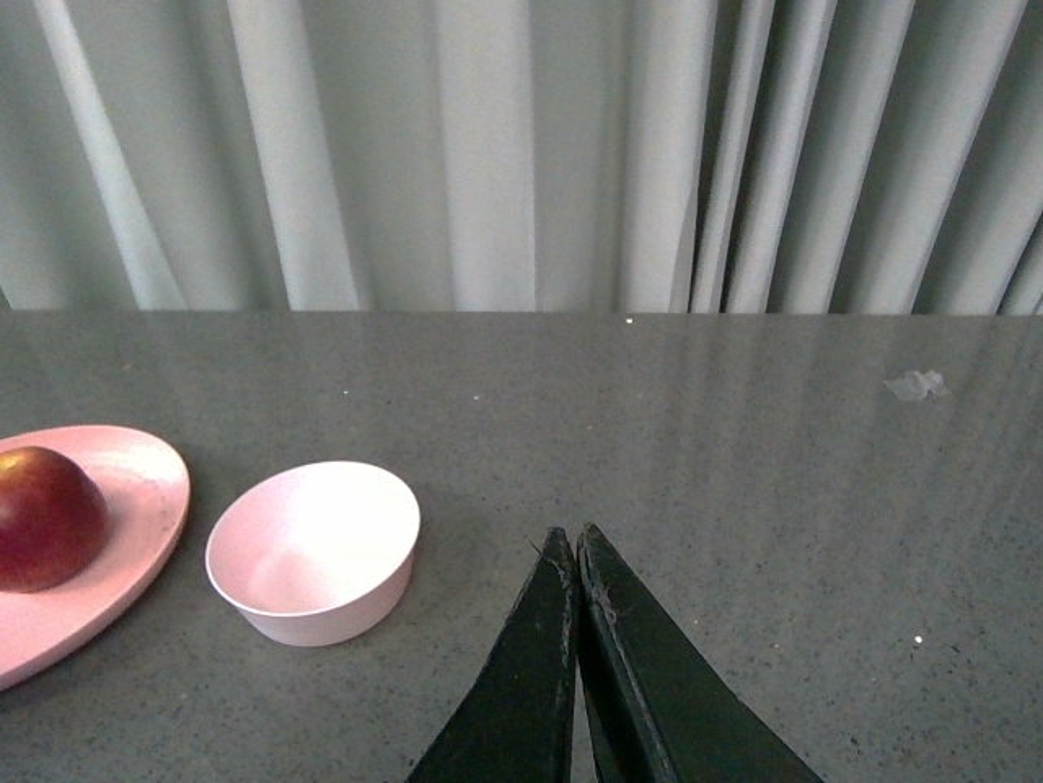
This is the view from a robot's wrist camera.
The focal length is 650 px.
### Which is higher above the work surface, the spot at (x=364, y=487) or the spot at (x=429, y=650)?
The spot at (x=364, y=487).

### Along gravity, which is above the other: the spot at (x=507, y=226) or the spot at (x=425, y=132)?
The spot at (x=425, y=132).

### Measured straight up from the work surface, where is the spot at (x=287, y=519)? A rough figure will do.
About 2 centimetres.

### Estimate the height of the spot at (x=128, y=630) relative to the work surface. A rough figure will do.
About 0 centimetres.

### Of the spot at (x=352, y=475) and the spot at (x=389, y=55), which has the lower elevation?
The spot at (x=352, y=475).

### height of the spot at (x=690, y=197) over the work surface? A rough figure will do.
About 14 centimetres.

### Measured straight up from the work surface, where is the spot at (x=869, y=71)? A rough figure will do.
About 25 centimetres.

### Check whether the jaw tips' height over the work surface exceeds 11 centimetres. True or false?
True.

